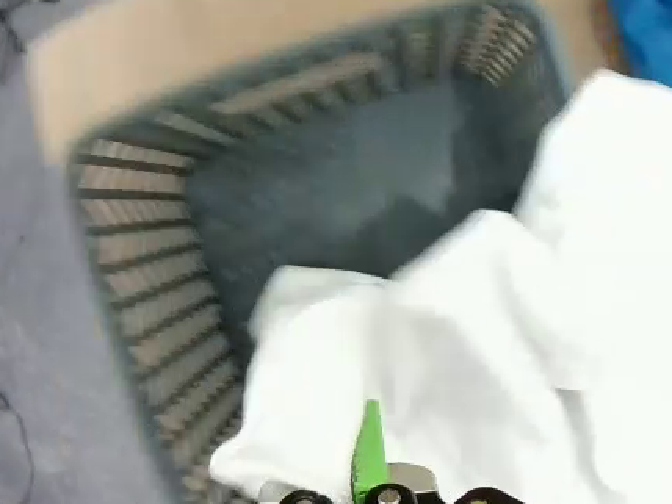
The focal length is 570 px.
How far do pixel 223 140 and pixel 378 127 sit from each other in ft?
0.30

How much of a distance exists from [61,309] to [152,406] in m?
1.28

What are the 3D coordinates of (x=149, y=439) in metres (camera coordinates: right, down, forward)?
(-0.088, 0.086, 0.245)

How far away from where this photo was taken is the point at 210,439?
290mm

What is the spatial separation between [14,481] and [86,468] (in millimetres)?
317

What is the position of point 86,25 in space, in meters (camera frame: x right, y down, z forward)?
(-0.179, -0.163, 0.358)

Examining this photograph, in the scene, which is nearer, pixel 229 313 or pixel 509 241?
pixel 509 241

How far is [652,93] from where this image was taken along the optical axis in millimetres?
203

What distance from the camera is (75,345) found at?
1.36 meters

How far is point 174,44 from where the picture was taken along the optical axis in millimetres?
351

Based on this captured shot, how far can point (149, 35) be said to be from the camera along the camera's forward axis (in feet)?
1.16

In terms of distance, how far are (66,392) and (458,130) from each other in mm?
1401

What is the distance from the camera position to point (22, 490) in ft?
4.78

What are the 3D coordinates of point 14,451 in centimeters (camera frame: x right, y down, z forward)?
(-97.3, 59.0, 144.2)

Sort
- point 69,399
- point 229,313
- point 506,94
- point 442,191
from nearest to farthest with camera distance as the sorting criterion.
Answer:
point 506,94 < point 442,191 < point 229,313 < point 69,399

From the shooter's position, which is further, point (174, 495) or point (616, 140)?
point (174, 495)

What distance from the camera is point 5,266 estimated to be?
1374 mm

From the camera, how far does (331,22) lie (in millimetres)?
337

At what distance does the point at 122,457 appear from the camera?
138.1 cm

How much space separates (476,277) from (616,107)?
89 millimetres

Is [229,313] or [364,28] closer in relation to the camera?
[364,28]

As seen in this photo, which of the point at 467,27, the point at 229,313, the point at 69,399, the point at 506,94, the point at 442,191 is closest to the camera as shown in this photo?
the point at 467,27

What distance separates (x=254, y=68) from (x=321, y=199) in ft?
0.43
